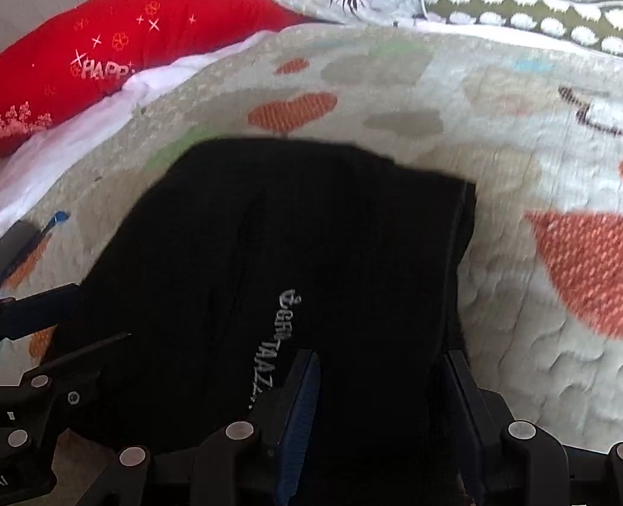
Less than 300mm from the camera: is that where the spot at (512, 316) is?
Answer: Yep
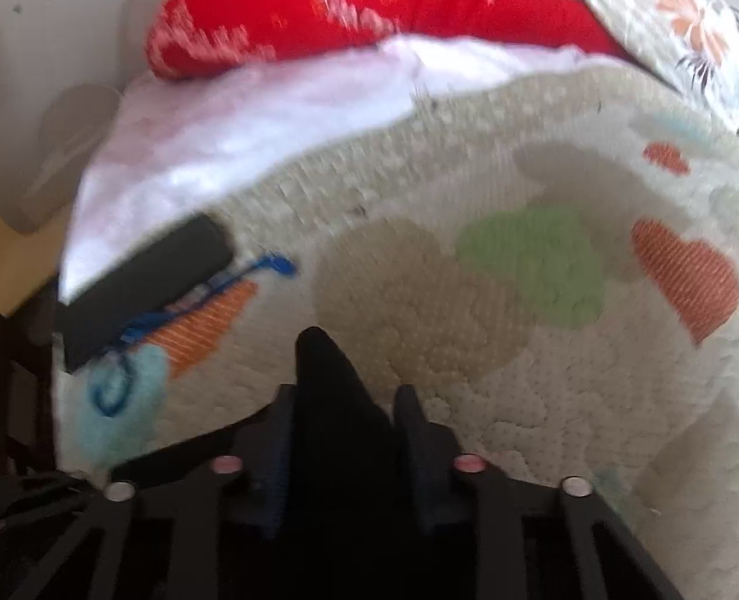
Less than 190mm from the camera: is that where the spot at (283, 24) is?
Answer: Nope
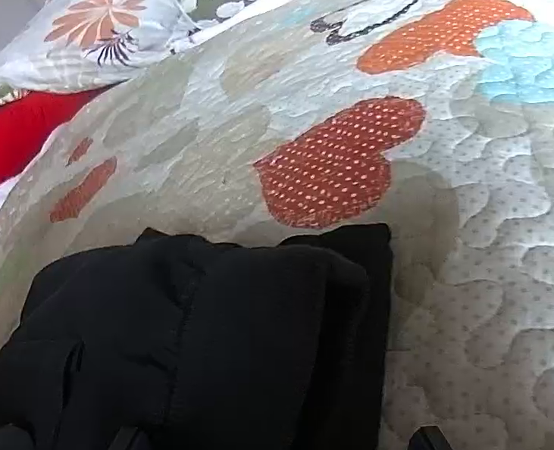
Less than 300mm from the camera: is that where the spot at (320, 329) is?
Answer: Yep
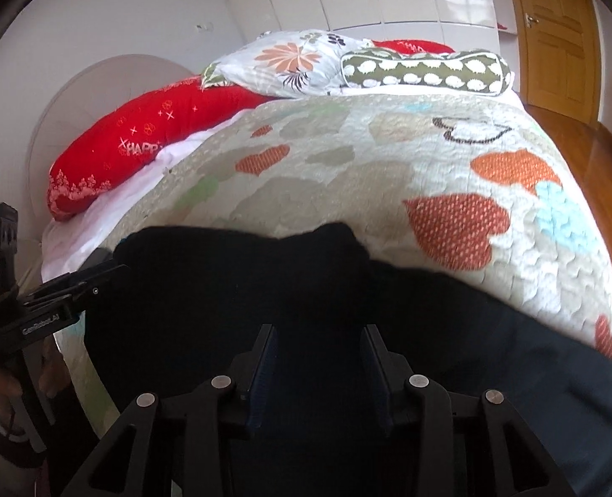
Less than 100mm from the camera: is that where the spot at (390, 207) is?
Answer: Nope
